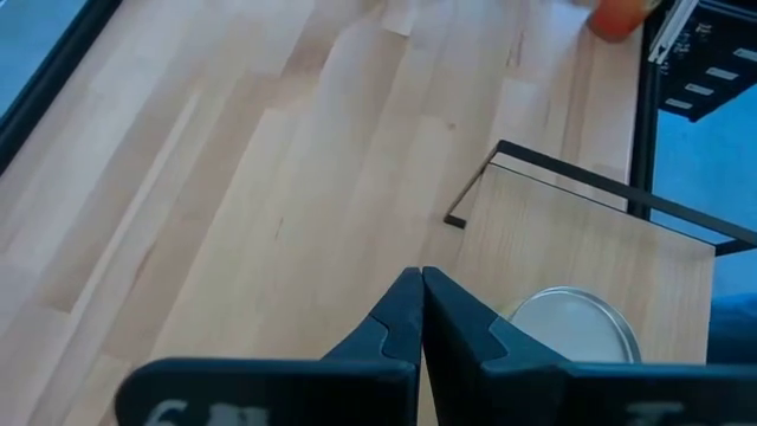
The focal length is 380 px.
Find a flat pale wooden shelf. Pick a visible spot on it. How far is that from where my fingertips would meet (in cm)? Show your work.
Where the fingertips would meet: pixel (417, 283), depth ≈ 11.0 cm
Flat pale wooden shelf: pixel (556, 238), depth ≈ 29.9 cm
Forward = object depth - fingertip depth = 29.9 - 11.0 = 18.9 cm
Right of the fingertips ≈ 12.7 cm
Down from the fingertips ≈ -0.2 cm
Straight-line distance = √(forward² + right² + down²) = √(18.9² + 12.7² + (-0.2)²) = 22.8 cm
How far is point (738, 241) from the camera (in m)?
0.29
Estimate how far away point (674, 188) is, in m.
1.45
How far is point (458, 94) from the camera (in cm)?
51.2
